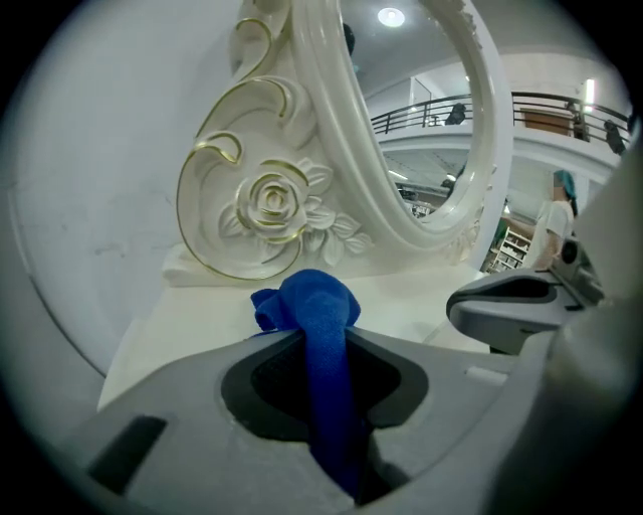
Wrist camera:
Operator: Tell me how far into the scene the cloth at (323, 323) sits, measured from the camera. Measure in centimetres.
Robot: 9.5
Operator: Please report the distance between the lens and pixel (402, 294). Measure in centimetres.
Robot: 20.5
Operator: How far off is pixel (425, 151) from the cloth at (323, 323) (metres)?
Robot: 4.699
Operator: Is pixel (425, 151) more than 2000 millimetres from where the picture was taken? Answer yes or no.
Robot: yes
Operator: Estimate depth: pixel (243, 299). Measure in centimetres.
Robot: 14.4
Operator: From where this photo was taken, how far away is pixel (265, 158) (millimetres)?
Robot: 108
